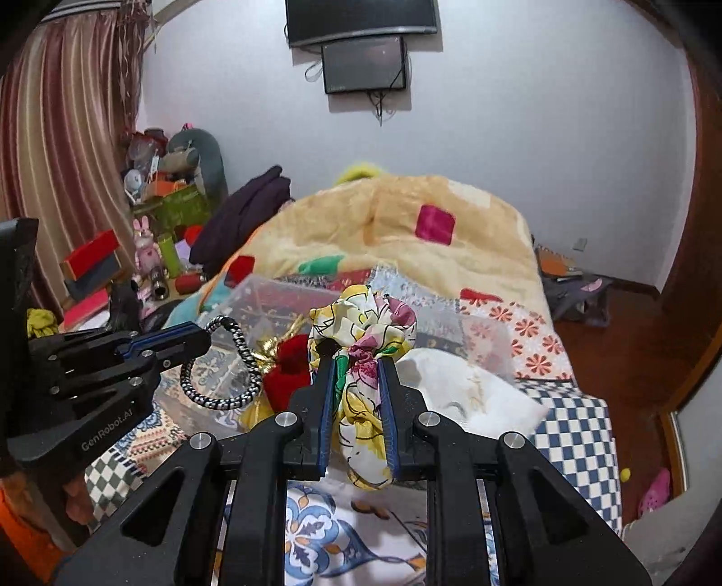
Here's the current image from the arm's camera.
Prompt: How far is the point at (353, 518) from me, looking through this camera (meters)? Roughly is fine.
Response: 0.15 meters

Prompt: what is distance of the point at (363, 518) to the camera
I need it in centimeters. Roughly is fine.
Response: 15 centimeters

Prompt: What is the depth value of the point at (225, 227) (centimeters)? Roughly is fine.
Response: 73 centimeters

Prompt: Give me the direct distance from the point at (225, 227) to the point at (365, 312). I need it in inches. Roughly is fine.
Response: 29 inches

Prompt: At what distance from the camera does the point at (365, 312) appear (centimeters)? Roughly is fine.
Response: 13 centimeters

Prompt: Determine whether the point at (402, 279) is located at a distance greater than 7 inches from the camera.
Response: yes

